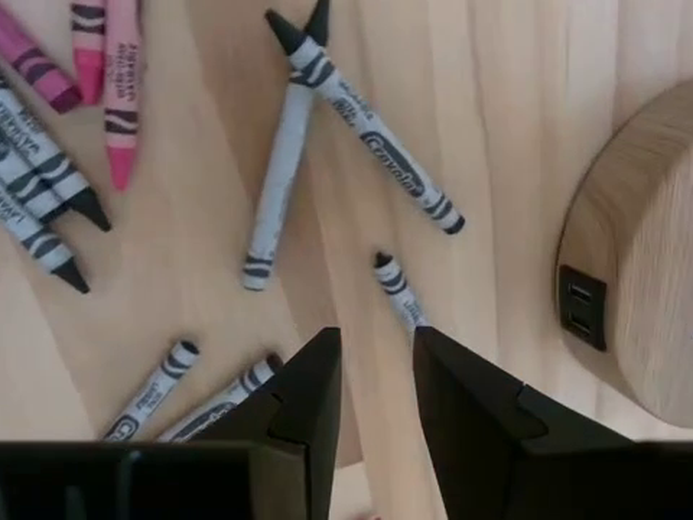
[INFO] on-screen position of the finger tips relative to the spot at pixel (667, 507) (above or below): above
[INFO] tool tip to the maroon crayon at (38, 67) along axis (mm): 37
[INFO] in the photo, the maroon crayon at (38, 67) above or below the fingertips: above
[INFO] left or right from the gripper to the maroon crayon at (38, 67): left
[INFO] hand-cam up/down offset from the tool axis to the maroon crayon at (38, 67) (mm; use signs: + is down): -61
